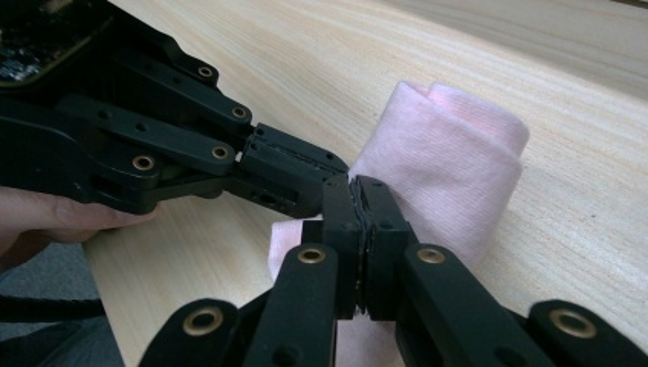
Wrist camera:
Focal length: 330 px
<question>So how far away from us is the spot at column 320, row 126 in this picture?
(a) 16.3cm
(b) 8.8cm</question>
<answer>a</answer>
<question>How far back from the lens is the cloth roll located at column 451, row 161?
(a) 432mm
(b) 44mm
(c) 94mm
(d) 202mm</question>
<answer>c</answer>
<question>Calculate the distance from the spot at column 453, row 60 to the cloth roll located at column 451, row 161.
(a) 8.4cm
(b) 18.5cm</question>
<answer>a</answer>
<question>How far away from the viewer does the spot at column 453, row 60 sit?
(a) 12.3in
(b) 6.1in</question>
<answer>b</answer>
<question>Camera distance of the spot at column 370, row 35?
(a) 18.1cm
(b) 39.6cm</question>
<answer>a</answer>
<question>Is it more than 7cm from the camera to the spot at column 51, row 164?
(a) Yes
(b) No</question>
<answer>a</answer>
